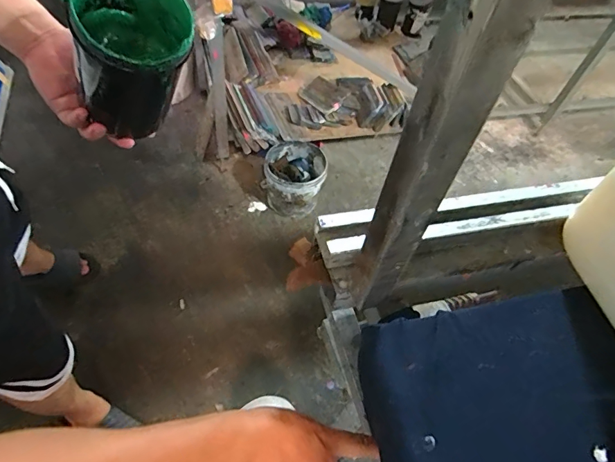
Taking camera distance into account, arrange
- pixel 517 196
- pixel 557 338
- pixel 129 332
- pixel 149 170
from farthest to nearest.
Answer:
pixel 149 170 > pixel 129 332 > pixel 517 196 > pixel 557 338

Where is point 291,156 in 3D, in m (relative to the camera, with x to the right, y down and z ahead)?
(-0.064, -0.292, 1.587)

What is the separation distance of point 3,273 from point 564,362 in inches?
29.77

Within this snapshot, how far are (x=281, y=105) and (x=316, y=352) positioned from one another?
979mm

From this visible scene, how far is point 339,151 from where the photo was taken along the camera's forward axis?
193.9cm

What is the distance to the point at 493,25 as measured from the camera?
17.7cm

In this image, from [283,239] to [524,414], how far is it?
1.19m

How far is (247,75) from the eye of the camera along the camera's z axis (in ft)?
5.61

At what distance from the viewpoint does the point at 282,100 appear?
1.69 meters

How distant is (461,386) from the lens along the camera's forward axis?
1.252 ft

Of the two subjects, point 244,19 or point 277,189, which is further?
point 244,19

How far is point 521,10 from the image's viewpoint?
17.7 cm

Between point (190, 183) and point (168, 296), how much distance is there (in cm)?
51.0

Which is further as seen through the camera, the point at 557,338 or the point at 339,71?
the point at 339,71

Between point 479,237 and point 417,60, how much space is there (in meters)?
1.82

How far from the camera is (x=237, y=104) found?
1.51 metres

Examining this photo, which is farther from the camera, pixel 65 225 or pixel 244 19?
pixel 244 19

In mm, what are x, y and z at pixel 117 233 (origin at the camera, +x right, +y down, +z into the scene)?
(-709, 7, 1489)

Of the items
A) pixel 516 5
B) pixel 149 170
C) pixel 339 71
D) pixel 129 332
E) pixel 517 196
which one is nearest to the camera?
pixel 516 5

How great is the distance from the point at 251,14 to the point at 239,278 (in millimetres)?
1442

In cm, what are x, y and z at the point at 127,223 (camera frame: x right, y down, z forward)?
(-68.4, -2.9, 152.1)

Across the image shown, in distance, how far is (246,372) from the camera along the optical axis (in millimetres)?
1209

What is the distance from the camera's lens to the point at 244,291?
1.38m
